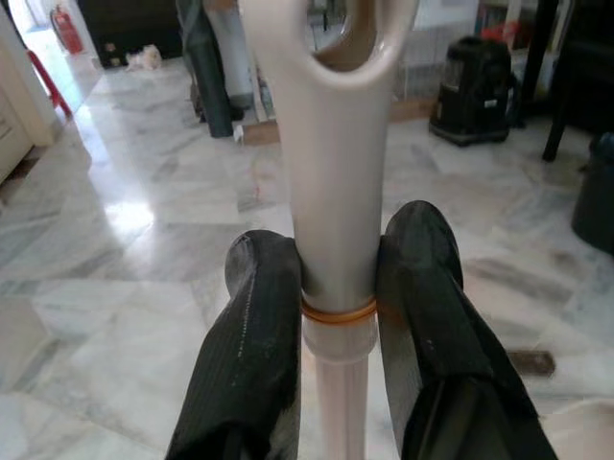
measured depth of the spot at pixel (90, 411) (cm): 90.3
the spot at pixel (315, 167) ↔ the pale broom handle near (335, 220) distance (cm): 1.3
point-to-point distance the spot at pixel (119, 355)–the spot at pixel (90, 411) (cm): 14.6
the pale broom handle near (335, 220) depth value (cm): 8.3
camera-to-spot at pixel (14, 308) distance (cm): 119.0
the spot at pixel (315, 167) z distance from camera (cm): 7.5
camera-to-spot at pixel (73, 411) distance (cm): 90.7
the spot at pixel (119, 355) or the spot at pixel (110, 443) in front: spot at pixel (110, 443)
